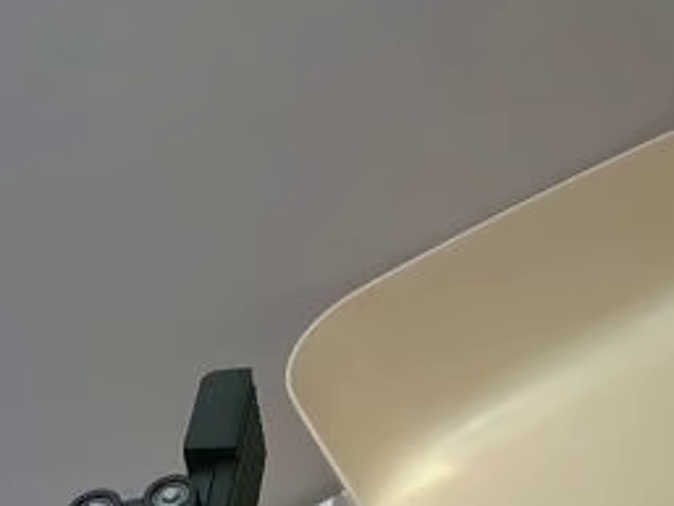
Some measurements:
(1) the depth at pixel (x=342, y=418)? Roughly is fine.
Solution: I'd estimate 39 centimetres.
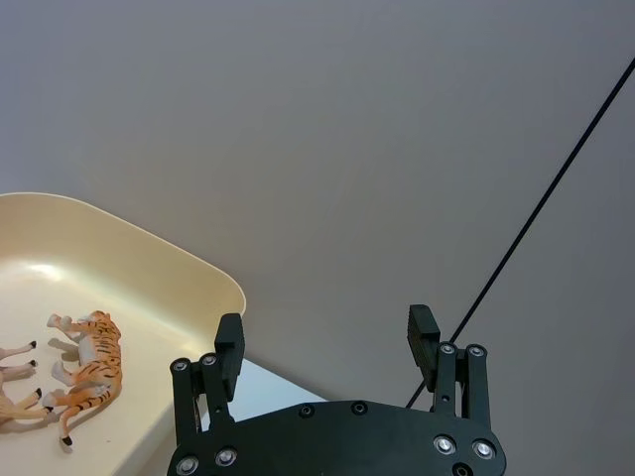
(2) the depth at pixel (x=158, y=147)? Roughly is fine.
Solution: I'd estimate 35 centimetres.
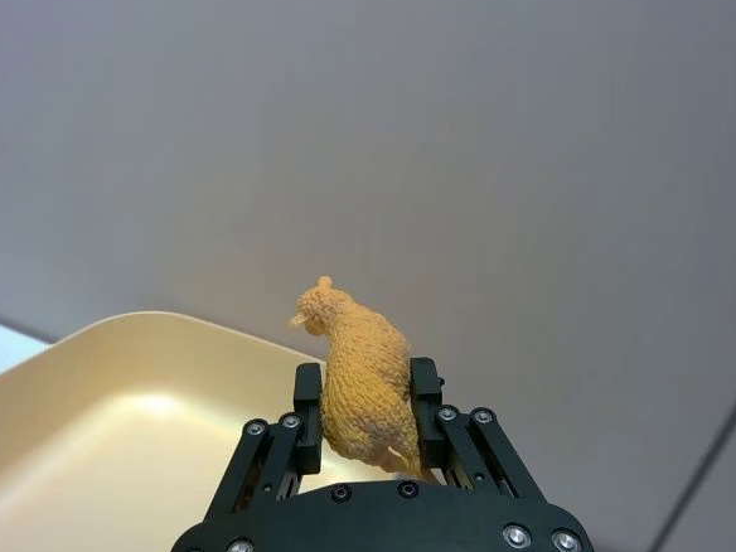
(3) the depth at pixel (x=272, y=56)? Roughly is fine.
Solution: I'd estimate 28 centimetres.
